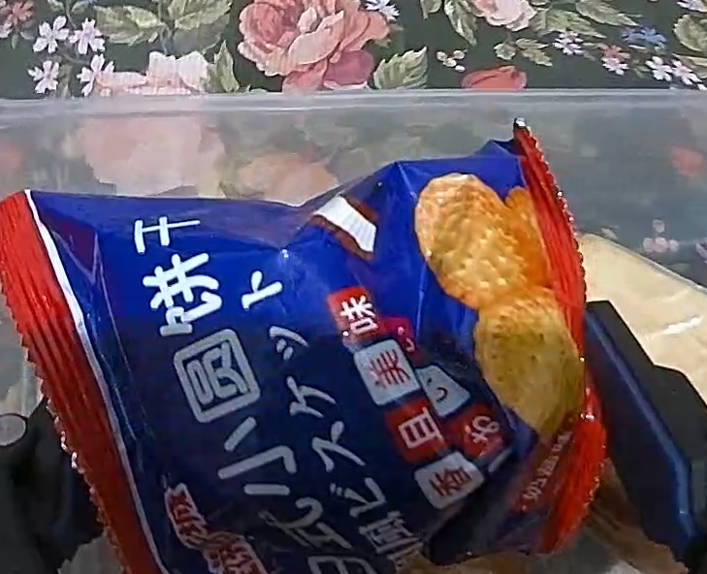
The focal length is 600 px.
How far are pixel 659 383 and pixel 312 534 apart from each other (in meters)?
0.056

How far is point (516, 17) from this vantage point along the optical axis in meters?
0.261

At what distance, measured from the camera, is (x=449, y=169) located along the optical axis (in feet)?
0.296

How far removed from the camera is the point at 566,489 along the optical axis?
0.085m

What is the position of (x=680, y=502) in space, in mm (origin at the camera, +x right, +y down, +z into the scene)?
(42, 31, 67)

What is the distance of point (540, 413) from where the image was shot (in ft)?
0.260

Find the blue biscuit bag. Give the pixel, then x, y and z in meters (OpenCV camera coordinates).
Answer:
[297,398], at (-0.007, 0.014, 0.073)

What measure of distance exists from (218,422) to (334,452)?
15 mm

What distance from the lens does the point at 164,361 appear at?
7.2cm

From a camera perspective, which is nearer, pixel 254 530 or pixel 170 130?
pixel 254 530

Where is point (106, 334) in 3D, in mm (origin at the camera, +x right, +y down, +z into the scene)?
(-31, 7, 70)

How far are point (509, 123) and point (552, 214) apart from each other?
37 millimetres

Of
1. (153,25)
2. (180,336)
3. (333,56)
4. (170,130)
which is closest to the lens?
(180,336)

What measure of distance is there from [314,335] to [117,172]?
0.241ft

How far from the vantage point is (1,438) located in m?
0.075

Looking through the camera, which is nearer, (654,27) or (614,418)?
(614,418)

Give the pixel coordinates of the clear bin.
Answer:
[277,116]

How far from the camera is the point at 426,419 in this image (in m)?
0.075

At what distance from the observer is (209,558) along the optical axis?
76 millimetres
